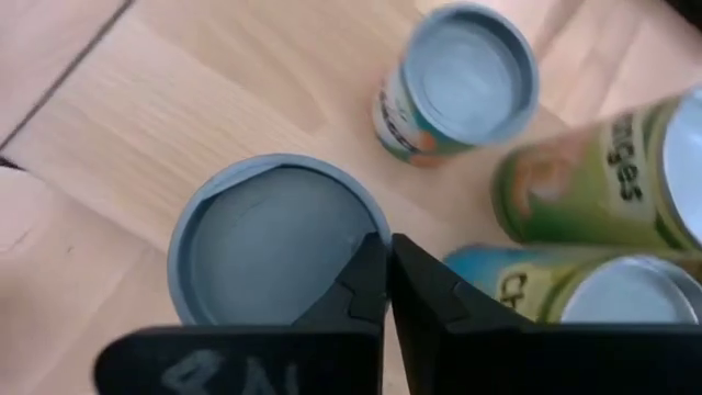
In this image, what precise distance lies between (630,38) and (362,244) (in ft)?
1.160

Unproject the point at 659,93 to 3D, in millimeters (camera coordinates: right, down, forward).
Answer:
(272, -91, 312)

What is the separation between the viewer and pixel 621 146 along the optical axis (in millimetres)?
140

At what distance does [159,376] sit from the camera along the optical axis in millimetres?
36

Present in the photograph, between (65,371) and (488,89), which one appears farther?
(65,371)

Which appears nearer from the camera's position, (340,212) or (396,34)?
(340,212)

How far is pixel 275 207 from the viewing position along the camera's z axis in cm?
11.0

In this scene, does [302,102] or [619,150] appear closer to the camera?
[619,150]

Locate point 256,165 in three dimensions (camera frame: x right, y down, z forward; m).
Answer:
(-0.028, -0.010, 0.109)

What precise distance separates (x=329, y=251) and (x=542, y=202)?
12.5cm

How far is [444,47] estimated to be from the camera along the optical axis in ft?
0.540

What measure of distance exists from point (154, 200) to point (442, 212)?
0.508 ft

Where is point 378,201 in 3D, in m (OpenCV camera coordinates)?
(0.016, 0.002, 0.202)

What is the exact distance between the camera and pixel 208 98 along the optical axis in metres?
0.188

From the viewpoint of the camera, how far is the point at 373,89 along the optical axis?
0.684 ft

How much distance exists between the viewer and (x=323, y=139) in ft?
0.653

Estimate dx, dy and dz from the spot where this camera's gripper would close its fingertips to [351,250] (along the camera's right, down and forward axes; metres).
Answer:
(-0.010, -0.002, 0.002)

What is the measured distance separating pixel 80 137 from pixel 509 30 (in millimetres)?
210

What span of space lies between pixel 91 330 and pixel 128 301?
25 mm

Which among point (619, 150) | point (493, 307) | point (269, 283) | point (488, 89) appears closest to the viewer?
point (493, 307)

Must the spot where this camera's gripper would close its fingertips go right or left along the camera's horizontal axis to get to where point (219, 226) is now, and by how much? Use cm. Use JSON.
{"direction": "left", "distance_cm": 5.0}

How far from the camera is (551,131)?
230 mm

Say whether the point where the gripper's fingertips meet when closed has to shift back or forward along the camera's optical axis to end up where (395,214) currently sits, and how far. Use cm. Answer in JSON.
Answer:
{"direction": "forward", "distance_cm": 9.4}

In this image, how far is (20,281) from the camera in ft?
0.654

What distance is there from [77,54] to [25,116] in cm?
4.8

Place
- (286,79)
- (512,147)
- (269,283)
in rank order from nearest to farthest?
(269,283) < (286,79) < (512,147)

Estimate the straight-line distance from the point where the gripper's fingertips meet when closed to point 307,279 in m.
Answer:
0.024
